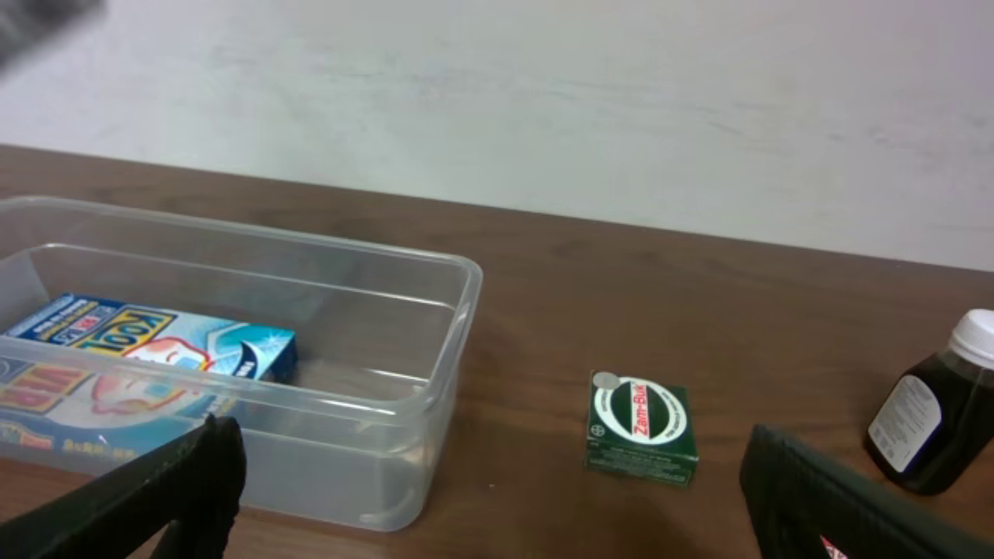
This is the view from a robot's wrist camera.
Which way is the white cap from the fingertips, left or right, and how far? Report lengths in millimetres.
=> My estimate is 254 millimetres to the right.
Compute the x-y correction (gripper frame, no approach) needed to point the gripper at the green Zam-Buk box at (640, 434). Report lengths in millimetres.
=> Shift 85 millimetres to the right and 132 millimetres down.
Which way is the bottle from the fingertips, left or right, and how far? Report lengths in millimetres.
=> My estimate is 247 millimetres to the right.
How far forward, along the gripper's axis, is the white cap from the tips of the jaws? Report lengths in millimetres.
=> 158 millimetres or so.
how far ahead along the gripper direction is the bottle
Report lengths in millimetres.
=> Around 151 millimetres forward.
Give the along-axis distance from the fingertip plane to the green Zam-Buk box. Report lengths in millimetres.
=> Looks like 156 millimetres.
